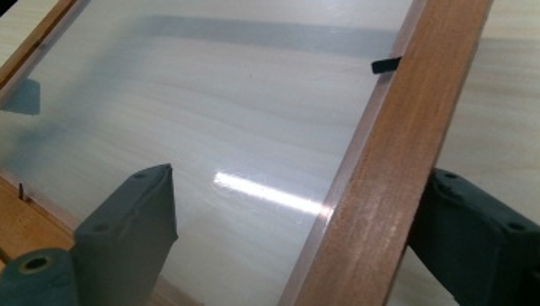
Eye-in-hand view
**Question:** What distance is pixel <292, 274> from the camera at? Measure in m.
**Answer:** Pixel <292, 274> sits about 0.121 meters away.

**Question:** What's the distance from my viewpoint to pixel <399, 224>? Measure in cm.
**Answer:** 7.4 centimeters, roughly.

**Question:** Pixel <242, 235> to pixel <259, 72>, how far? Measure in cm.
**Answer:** Close to 10.1 centimeters.

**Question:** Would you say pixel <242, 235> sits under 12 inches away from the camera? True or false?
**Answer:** True

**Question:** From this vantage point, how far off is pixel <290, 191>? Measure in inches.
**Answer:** Approximately 6.1 inches.

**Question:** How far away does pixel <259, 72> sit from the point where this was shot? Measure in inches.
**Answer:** Its depth is about 8.0 inches.

